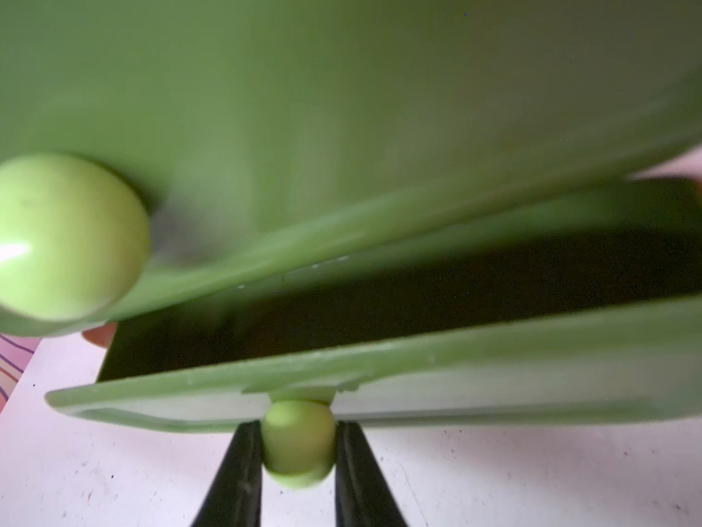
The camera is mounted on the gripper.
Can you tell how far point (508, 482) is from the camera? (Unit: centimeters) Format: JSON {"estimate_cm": 16.6}
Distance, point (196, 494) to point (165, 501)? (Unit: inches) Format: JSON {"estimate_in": 1.3}
